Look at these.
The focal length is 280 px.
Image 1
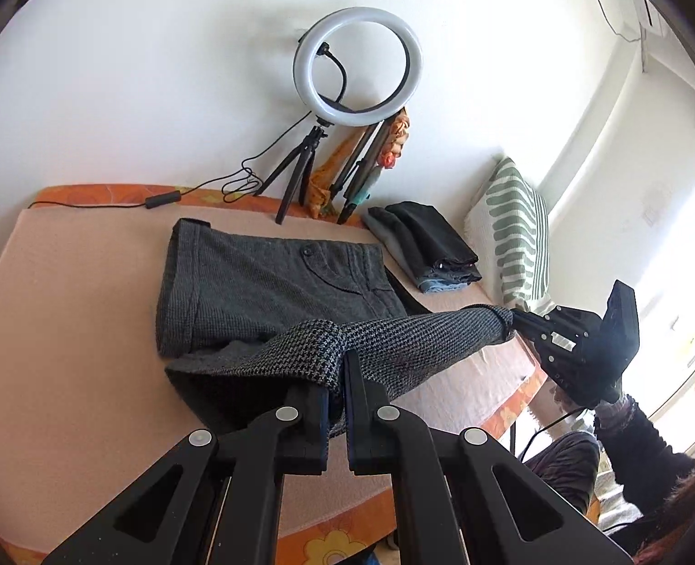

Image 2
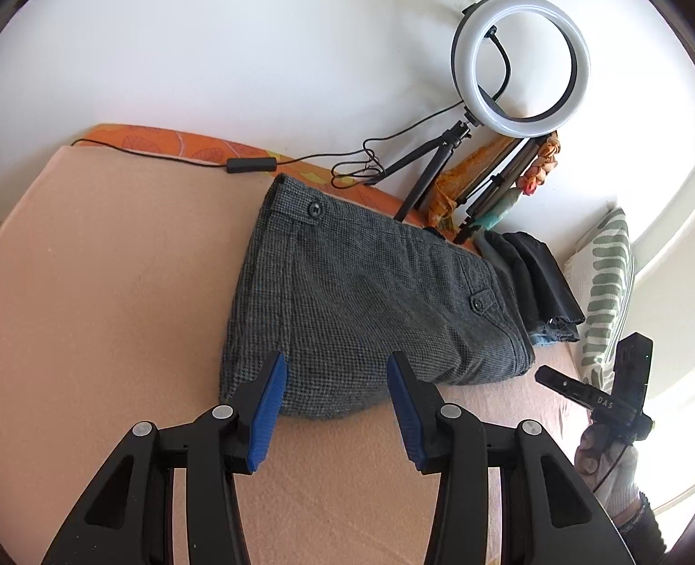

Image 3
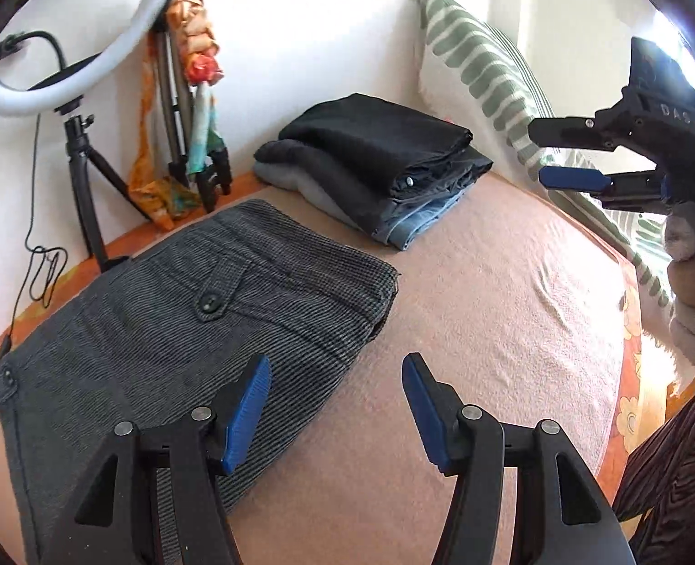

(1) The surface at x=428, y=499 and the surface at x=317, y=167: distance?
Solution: about 32.5 centimeters
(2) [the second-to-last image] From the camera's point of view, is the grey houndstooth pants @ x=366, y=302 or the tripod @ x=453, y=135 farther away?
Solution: the tripod
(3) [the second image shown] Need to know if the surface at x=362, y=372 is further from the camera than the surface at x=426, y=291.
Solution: no
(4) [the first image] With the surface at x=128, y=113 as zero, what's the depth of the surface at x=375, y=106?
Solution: about 17.1 centimeters
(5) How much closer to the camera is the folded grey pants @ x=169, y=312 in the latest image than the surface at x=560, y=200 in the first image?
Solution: 89.2 centimeters
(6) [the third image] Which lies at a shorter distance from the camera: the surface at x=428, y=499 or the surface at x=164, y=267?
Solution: the surface at x=428, y=499
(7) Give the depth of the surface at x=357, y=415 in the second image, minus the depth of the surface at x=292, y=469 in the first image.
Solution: 15.5 centimeters
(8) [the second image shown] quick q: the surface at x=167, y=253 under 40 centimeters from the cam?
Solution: yes
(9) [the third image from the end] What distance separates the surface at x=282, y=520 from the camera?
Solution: about 18.1 centimeters
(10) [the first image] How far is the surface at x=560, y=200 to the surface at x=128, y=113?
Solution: about 167.3 centimeters
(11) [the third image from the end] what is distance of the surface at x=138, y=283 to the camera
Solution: about 28.4 centimeters
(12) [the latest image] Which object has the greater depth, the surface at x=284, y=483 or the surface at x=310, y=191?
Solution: the surface at x=310, y=191
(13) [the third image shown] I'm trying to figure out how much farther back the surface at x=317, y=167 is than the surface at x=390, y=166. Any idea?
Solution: about 4.6 centimeters
